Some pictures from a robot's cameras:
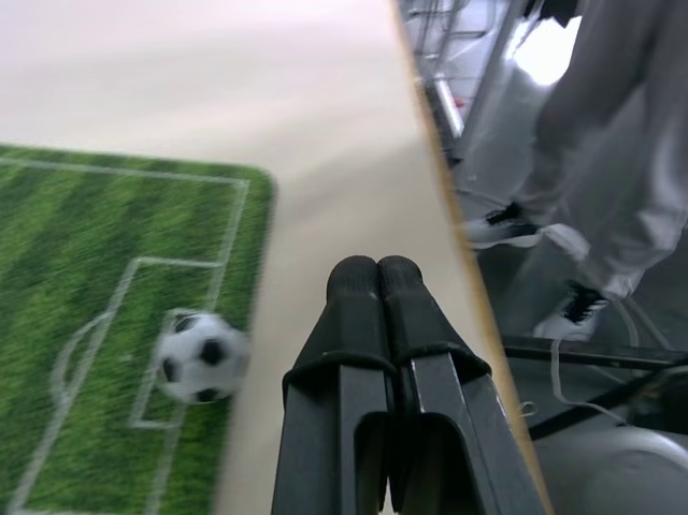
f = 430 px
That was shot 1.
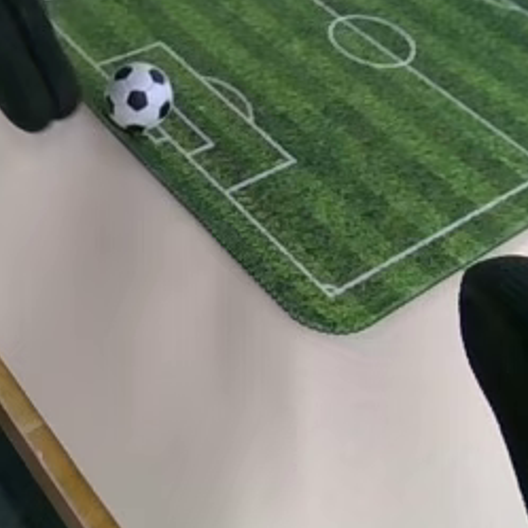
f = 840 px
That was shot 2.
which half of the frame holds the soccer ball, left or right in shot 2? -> left
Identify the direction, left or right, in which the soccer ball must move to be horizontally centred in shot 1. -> right
